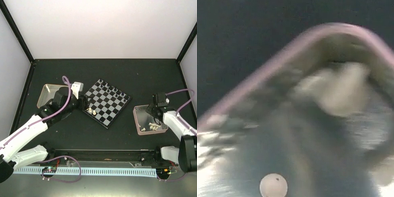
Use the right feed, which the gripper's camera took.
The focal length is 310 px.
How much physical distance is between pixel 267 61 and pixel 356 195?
0.070 metres

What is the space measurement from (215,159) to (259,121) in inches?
1.04

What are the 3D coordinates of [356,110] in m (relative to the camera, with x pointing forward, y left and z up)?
(0.131, -0.025, -0.005)

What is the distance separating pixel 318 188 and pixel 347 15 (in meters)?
0.075

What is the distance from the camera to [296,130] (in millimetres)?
134

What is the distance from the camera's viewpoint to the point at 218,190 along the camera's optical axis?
13.5 centimetres

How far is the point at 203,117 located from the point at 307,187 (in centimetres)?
5.8

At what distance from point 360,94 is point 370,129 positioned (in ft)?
0.050

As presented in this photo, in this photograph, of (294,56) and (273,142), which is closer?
(294,56)

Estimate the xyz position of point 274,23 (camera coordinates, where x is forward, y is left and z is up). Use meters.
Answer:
(0.143, 0.010, 0.034)

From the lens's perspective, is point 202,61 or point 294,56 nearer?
point 294,56

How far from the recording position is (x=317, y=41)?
0.094 meters

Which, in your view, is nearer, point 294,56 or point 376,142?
point 294,56

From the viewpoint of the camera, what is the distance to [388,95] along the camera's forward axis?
0.130m

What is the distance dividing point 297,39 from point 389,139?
5.8 centimetres

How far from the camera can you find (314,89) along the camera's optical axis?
5.30 inches

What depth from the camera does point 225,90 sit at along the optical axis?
0.468 feet

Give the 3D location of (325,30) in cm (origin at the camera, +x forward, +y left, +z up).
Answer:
(9.0, -0.8, 1.9)

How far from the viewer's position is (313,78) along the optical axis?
0.444 ft

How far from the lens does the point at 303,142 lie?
0.133m

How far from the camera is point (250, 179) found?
134 mm
